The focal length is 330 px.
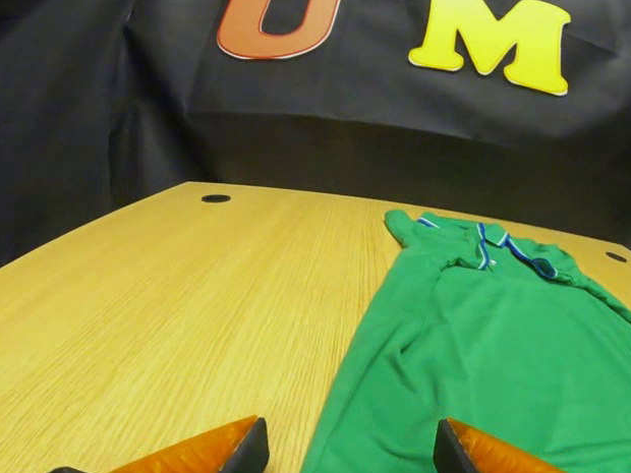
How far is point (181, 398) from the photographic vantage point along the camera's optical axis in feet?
0.564

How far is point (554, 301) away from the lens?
0.957ft

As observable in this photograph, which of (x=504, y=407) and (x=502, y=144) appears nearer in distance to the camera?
(x=504, y=407)

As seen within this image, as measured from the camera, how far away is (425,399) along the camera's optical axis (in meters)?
0.179

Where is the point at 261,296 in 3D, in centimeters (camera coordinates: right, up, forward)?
(-5.2, -6.3, 29.8)

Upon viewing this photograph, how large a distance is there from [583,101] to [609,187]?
259 mm

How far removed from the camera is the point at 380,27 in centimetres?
54.5

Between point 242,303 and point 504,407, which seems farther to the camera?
point 242,303

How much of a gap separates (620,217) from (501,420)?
808 millimetres

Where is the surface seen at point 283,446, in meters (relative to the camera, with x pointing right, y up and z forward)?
(-0.023, -0.129, 0.145)

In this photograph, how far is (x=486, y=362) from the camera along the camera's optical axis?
0.208m

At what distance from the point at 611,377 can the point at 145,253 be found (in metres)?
0.526

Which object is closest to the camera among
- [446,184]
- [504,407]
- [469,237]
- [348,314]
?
[504,407]

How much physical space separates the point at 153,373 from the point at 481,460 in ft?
0.682

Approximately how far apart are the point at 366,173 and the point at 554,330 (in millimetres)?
503

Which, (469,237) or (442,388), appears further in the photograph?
(469,237)

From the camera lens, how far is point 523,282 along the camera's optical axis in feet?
1.085

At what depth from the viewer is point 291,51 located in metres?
0.587

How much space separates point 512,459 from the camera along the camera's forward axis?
78 mm

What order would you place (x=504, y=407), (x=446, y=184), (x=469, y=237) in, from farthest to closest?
(x=446, y=184) > (x=469, y=237) > (x=504, y=407)

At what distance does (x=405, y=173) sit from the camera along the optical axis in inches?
25.51

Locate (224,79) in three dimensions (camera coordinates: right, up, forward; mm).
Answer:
(-211, 390, 621)

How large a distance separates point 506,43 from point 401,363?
2.445 feet
